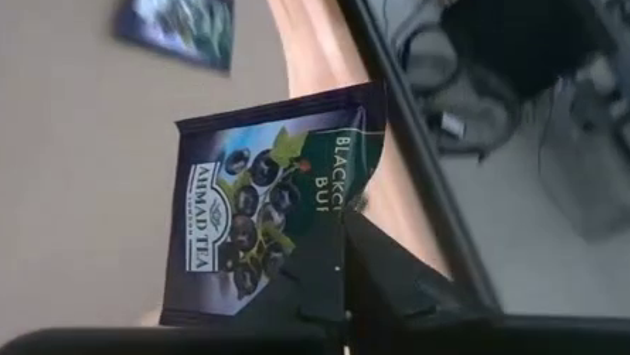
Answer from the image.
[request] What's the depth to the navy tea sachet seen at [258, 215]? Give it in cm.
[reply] Approximately 12.8cm.
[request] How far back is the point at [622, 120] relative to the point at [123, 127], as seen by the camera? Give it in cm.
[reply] Approximately 237.4cm.
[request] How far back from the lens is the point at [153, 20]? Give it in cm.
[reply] Approximately 26.8cm.
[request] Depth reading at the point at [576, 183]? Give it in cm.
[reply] Approximately 255.8cm.
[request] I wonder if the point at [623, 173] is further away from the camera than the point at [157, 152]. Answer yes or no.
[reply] Yes.
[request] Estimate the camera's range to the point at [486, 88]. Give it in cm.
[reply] Approximately 134.2cm.
